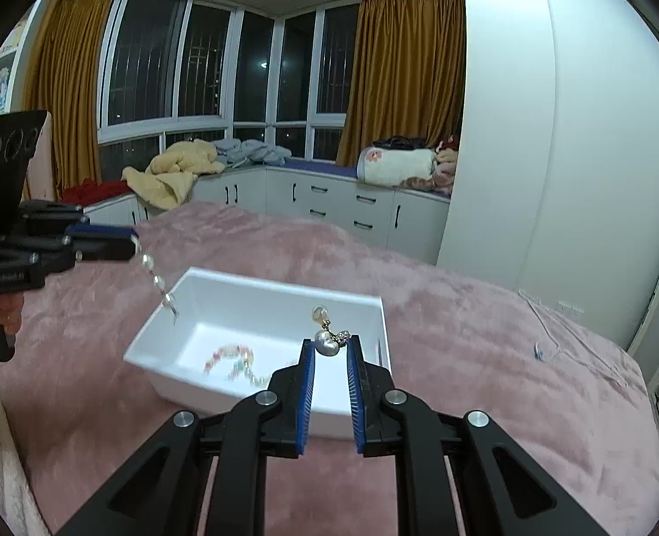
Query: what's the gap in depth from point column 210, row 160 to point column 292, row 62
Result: It's 0.589m farther away.
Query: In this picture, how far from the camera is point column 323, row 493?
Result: That's 0.211m.
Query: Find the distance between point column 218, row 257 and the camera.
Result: I'd say 0.538m.
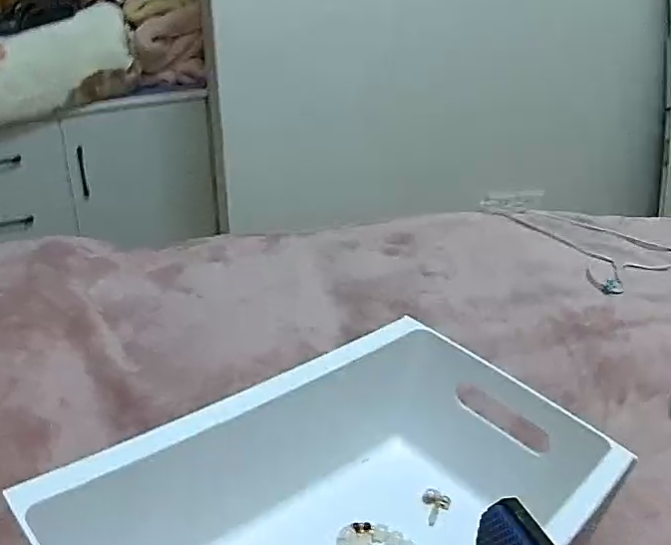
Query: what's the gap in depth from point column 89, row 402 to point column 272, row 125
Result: It's 0.772m farther away.
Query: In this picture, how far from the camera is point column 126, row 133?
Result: That's 1.425m.
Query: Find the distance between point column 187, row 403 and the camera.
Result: I'd say 0.450m.
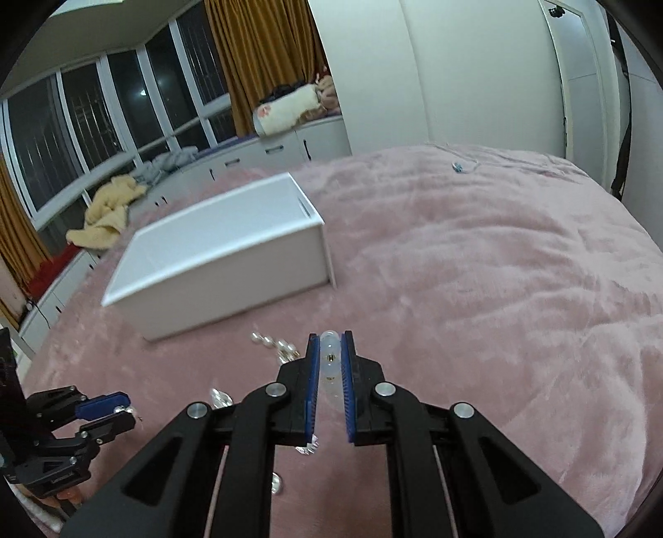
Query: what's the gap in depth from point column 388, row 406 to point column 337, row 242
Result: It's 0.304m farther away.
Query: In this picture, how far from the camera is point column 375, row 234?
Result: That's 0.368m.
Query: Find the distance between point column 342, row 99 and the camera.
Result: I'd say 0.950m.
